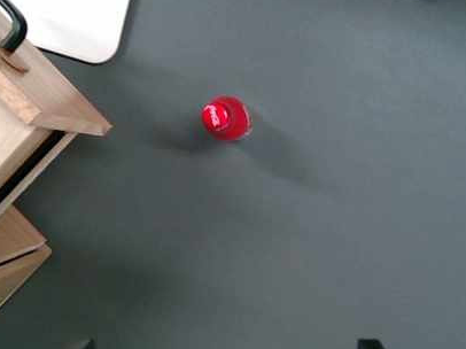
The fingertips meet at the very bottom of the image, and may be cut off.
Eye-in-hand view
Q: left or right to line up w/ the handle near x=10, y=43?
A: Left.
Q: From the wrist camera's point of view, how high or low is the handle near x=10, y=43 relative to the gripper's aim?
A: Up by 15.3 cm.
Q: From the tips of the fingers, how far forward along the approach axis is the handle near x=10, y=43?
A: 23.4 cm.
